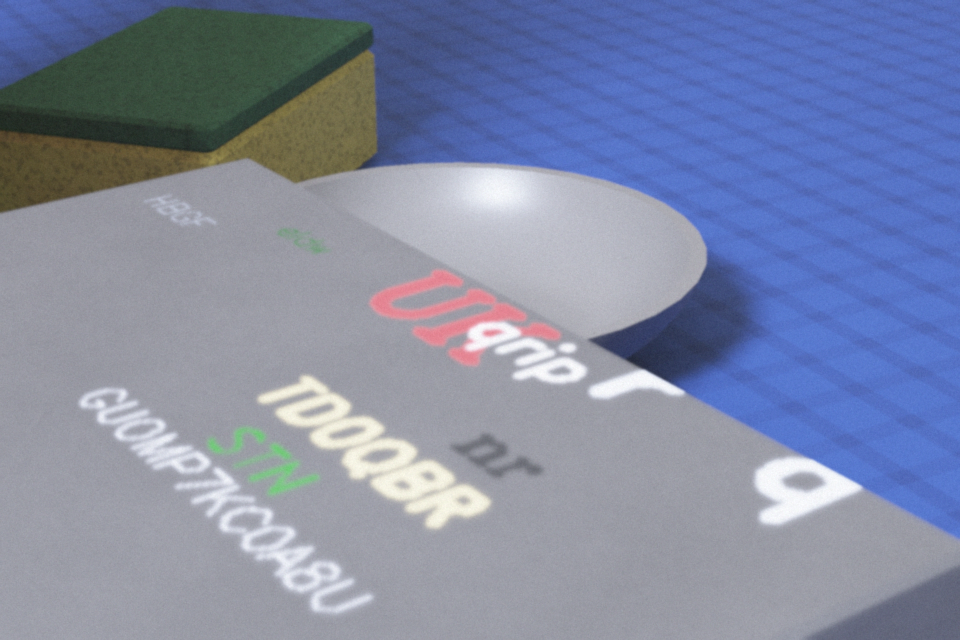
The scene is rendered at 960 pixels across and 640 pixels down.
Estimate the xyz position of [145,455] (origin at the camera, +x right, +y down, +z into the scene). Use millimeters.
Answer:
(-31, 13, 166)

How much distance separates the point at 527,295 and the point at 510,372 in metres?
0.172

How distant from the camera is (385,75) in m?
0.510

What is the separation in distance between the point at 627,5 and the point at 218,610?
46.4 cm

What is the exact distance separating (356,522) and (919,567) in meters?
0.048

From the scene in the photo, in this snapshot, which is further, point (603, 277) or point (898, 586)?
point (603, 277)

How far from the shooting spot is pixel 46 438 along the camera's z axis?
6.66 inches

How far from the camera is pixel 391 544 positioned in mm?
151

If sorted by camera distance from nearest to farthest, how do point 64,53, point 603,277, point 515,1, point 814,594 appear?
point 814,594
point 603,277
point 64,53
point 515,1

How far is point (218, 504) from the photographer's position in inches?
6.20

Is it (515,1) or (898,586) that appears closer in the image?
(898,586)

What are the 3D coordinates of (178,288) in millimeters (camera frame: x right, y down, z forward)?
(-35, -4, 202)

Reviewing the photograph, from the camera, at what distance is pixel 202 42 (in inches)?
16.31

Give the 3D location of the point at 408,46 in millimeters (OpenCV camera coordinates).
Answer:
(-22, -83, 539)

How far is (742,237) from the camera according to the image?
392mm

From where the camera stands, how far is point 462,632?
13.9 centimetres

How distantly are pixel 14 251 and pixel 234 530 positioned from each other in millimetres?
74

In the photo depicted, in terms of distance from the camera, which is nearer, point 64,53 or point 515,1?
point 64,53

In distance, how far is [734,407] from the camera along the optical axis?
1.037 ft

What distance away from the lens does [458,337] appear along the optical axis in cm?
18.9

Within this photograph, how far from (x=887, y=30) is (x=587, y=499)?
42.4 cm

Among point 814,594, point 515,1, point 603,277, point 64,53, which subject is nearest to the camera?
point 814,594
